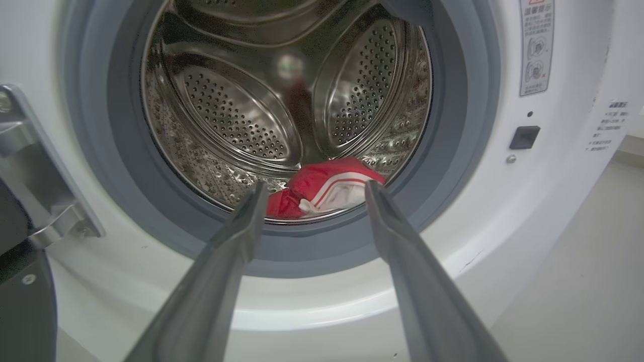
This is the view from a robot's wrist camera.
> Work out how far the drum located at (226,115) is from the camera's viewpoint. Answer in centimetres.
56.3 centimetres
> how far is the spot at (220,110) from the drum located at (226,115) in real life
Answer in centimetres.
1.6 centimetres
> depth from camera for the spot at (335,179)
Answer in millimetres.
355 millimetres
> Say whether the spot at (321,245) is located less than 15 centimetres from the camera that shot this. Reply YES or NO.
NO
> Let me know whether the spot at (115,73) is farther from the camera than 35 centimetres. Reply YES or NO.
NO
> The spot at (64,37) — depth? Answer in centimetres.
15.0 centimetres
